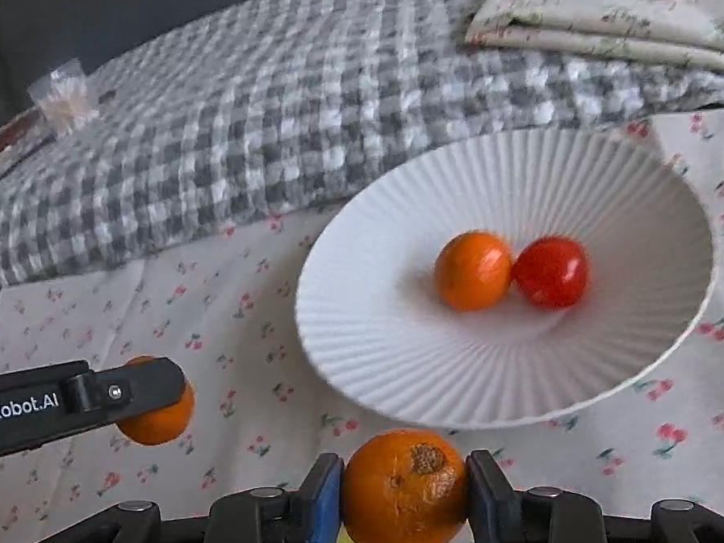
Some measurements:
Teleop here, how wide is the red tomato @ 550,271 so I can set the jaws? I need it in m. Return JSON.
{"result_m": 0.038}
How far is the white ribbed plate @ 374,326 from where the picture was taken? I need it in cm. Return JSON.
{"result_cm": 30.9}
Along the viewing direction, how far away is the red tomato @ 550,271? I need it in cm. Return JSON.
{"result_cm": 28.7}
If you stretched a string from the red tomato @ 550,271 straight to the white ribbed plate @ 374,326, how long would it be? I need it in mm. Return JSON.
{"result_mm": 93}
